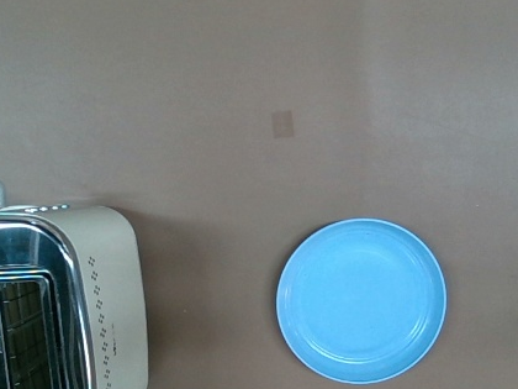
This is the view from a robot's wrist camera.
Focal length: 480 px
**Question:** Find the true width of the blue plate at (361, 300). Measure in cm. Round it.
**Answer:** Roughly 20 cm.

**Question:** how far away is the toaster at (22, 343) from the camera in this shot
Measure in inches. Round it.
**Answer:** Roughly 16 in.

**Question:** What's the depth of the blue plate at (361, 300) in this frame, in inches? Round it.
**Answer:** Roughly 23 in.

